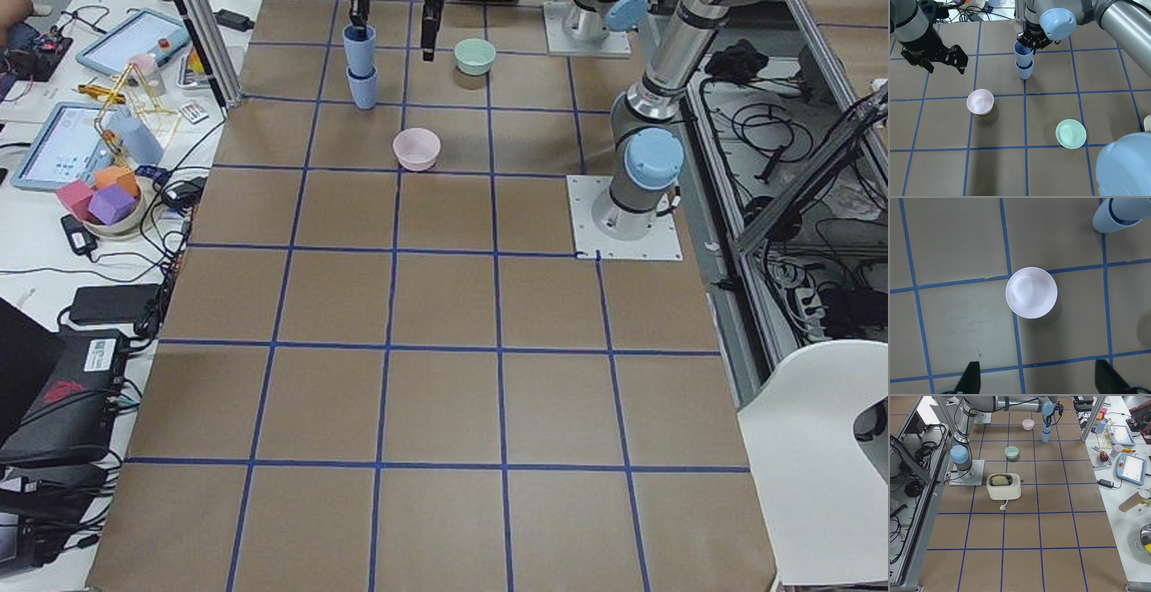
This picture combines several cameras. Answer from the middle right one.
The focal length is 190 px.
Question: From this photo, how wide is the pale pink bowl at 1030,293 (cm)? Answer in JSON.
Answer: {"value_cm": 12.1}

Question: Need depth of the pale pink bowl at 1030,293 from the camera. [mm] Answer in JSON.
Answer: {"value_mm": 480}

